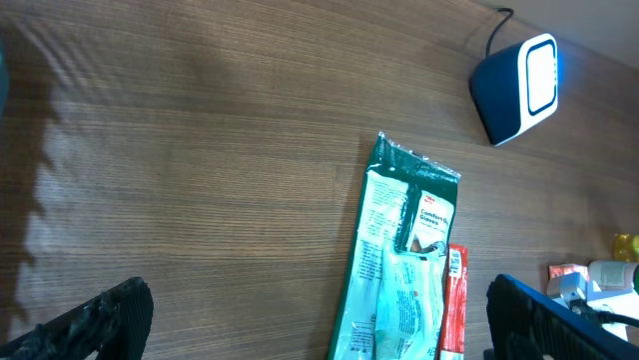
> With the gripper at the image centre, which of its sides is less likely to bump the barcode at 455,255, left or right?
Left
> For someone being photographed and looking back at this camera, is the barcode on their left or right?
Left
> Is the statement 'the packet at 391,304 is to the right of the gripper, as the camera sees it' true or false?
True
